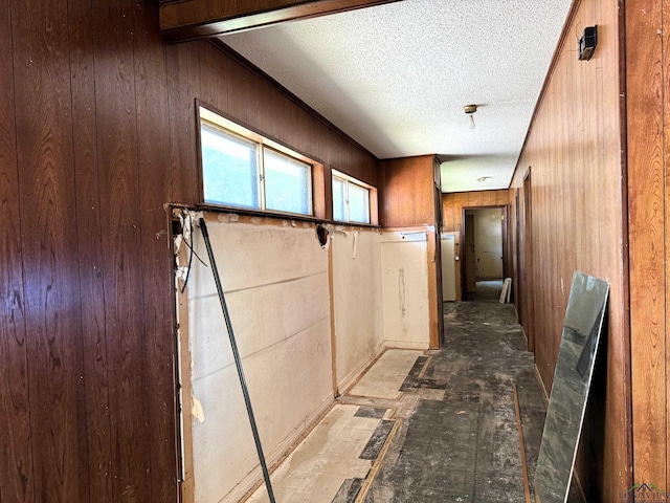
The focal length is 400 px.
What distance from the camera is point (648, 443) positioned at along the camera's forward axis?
4.31ft

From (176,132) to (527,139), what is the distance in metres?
3.80

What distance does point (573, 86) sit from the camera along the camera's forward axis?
80.0 inches

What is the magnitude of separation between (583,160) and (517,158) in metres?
3.93

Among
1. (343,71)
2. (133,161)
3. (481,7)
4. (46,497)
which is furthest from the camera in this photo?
(343,71)

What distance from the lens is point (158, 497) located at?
165 cm

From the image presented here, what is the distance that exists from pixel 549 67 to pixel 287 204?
198 centimetres

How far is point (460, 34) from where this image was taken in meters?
2.11

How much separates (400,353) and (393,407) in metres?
1.72

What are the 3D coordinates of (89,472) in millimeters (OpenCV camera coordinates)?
(-833, 748, 1354)

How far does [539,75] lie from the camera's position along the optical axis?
106 inches

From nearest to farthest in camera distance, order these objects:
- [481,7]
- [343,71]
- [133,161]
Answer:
[133,161] < [481,7] < [343,71]

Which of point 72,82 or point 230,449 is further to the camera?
point 230,449

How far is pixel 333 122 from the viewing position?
363 centimetres

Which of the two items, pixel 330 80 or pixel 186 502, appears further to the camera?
pixel 330 80

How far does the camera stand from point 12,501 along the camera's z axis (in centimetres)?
111

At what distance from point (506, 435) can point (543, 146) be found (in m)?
2.15

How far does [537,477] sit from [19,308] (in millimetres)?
2337

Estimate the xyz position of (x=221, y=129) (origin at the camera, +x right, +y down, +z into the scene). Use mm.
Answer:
(-645, -693, 2266)

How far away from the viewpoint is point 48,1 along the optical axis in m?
1.27

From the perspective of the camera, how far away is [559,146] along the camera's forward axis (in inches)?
96.3

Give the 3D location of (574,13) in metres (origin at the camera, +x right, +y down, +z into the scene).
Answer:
(1.14, -1.14, 1.91)

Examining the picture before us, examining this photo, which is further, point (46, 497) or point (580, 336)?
point (580, 336)
